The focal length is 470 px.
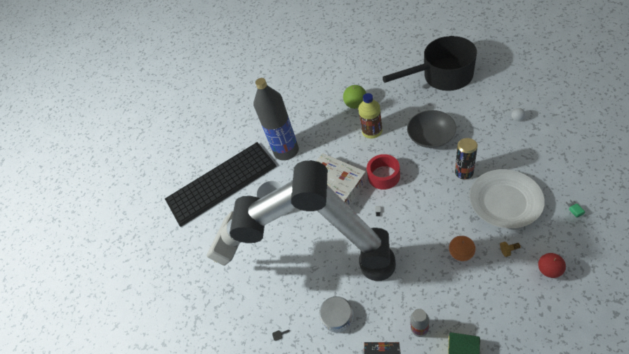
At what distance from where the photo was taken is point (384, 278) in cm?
122.5

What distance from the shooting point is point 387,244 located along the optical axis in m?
1.17

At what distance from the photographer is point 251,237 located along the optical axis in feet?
3.33

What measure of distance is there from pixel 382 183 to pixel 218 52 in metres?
0.98

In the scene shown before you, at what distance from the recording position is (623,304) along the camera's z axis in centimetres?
109.4

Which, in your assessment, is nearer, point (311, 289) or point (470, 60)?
point (311, 289)

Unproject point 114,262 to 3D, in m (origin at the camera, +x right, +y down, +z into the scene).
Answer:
(-0.613, 0.261, 1.429)

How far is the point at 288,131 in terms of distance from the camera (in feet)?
4.77

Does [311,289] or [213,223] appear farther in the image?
[213,223]

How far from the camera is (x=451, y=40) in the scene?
1.61m

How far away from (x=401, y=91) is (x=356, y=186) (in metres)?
0.44

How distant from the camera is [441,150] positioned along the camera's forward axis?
1445mm

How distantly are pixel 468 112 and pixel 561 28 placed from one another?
0.51 metres

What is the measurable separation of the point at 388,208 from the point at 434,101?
1.461ft

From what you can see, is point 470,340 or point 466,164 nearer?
point 470,340

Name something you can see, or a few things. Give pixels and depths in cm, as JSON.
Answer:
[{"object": "charger", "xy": [575, 209], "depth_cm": 123.3}, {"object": "bottle", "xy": [370, 117], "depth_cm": 144.3}, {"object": "bolt", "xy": [508, 248], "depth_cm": 118.6}, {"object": "bowl", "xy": [431, 128], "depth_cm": 149.7}]

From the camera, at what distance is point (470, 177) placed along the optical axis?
4.468 feet

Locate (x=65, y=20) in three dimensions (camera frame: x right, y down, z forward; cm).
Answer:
(-123.9, -77.7, 232.3)
